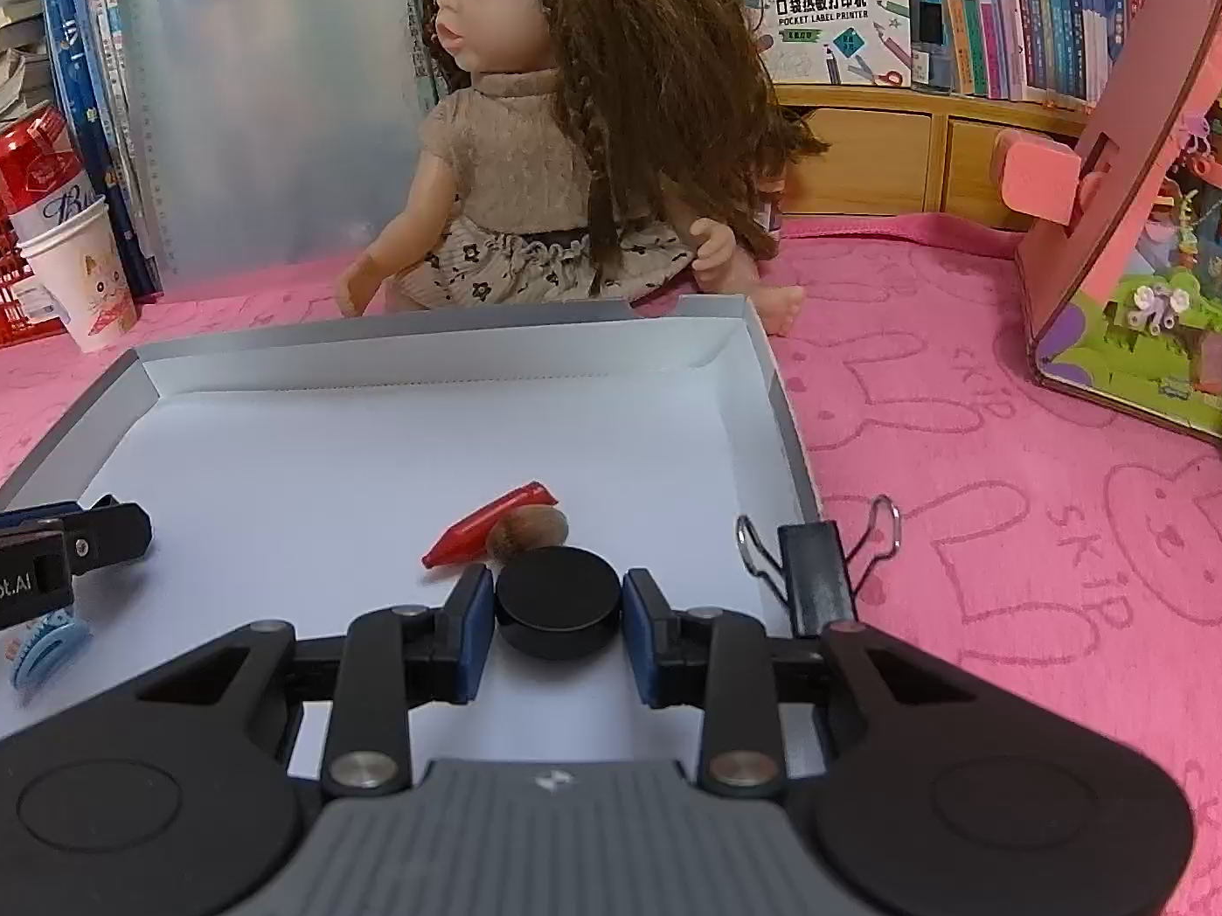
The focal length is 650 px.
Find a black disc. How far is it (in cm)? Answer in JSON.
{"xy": [558, 600], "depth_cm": 15.0}
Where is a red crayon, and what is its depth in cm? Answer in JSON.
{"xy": [489, 534], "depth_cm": 19.3}
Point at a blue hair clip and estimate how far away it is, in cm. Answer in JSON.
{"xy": [50, 646], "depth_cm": 16.8}
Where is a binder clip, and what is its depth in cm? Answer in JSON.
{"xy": [816, 573], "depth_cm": 13.8}
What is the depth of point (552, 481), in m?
0.22
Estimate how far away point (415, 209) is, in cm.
30.9
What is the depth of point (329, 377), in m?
0.28
